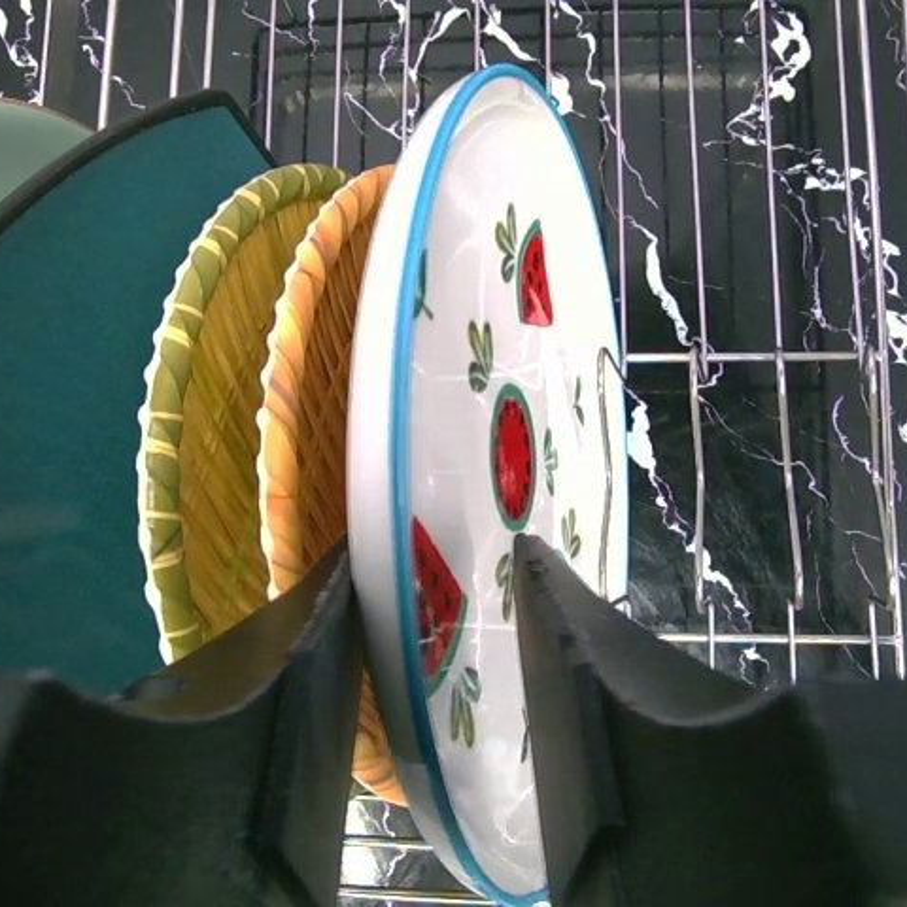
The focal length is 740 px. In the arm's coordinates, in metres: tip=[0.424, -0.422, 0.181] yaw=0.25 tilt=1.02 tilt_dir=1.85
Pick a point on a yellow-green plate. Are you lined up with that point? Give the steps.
Yellow-green plate: pixel (210, 416)
Where the gripper would land if it went straight down: (448, 556)
Offset right in the image ≈ -0.049 m
Offset up in the image ≈ 0.028 m
Image right, in the arm's axes = (cos(yaw), sin(yaw)) = (cos(0.25), sin(0.25)) = (0.969, 0.247)
Image up, in the arm's axes = (-sin(yaw), cos(yaw)) = (-0.247, 0.969)
Move = offset right × image right + offset up × image up = -0.049 × (0.969, 0.247) + 0.028 × (-0.247, 0.969) = (-0.054, 0.015) m
Target = tip + move = (0.424, -0.422) + (-0.054, 0.015) = (0.370, -0.407) m
Length of the move = √((-0.054)² + 0.015²) = 0.056 m
Lined up (within 0.02 m)? 0.056 ≥ 0.02, so no
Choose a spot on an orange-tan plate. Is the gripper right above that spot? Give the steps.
Orange-tan plate: pixel (314, 359)
Where the gripper would land if it went straight down: (448, 556)
Offset right in the image ≈ -0.028 m
Offset up in the image ≈ 0.039 m
Image right, in the arm's axes = (cos(yaw), sin(yaw)) = (cos(0.25), sin(0.25)) = (0.969, 0.247)
Image up, in the arm's axes = (-sin(yaw), cos(yaw)) = (-0.247, 0.969)
Move = offset right × image right + offset up × image up = -0.028 × (0.969, 0.247) + 0.039 × (-0.247, 0.969) = (-0.037, 0.031) m
Target = tip + move = (0.424, -0.422) + (-0.037, 0.031) = (0.387, -0.391) m
Length of the move = √((-0.037)² + 0.031²) = 0.048 m
Lined up (within 0.02 m)? 0.048 ≥ 0.02, so no
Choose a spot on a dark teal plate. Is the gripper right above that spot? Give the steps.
Dark teal plate: pixel (21, 435)
Where the gripper would land if it went straight down: (448, 556)
Offset right in the image ≈ -0.093 m
Offset up in the image ≈ 0.025 m
Image right, in the arm's axes = (cos(yaw), sin(yaw)) = (cos(0.25), sin(0.25)) = (0.969, 0.247)
Image up, in the arm's axes = (-sin(yaw), cos(yaw)) = (-0.247, 0.969)
Move = offset right × image right + offset up × image up = -0.093 × (0.969, 0.247) + 0.025 × (-0.247, 0.969) = (-0.096, 0.001) m
Target = tip + move = (0.424, -0.422) + (-0.096, 0.001) = (0.328, -0.421) m
Length of the move = √((-0.096)² + 0.001²) = 0.096 m
Lined up (within 0.02 m)? 0.096 ≥ 0.02, so no
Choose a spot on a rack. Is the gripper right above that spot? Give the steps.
Rack: pixel (796, 378)
Where the gripper would land if it went straight down: (448, 556)
Offset right in the image ≈ 0.138 m
Offset up in the image ≈ 0.080 m
Image right, in the arm's axes = (cos(yaw), sin(yaw)) = (cos(0.25), sin(0.25)) = (0.969, 0.247)
Image up, in the arm's axes = (-sin(yaw), cos(yaw)) = (-0.247, 0.969)
Move = offset right × image right + offset up × image up = 0.138 × (0.969, 0.247) + 0.080 × (-0.247, 0.969) = (0.114, 0.112) m
Target = tip + move = (0.424, -0.422) + (0.114, 0.112) = (0.538, -0.310) m
Length of the move = √(0.114² + 0.112²) = 0.160 m
Lined up (within 0.02 m)? 0.160 ≥ 0.02, so no
